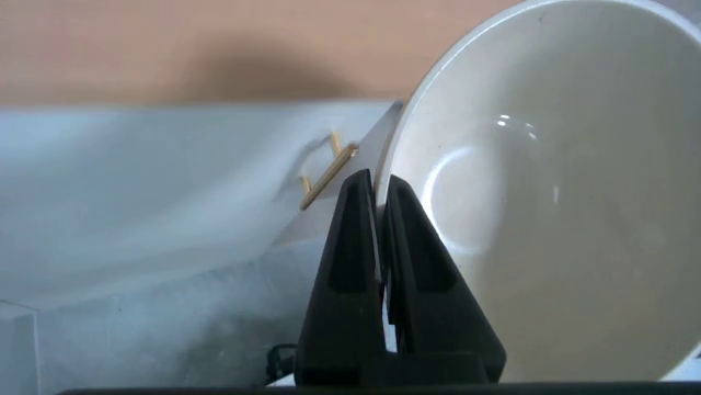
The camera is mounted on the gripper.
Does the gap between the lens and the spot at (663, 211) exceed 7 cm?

Yes.

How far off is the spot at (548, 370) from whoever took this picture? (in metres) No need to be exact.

Around 0.14 m.

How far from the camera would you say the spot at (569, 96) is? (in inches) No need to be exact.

Around 6 in.

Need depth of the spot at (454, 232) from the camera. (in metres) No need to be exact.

Around 0.16 m.

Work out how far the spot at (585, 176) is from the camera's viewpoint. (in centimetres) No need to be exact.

Around 16 cm.

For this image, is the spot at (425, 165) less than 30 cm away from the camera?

Yes.

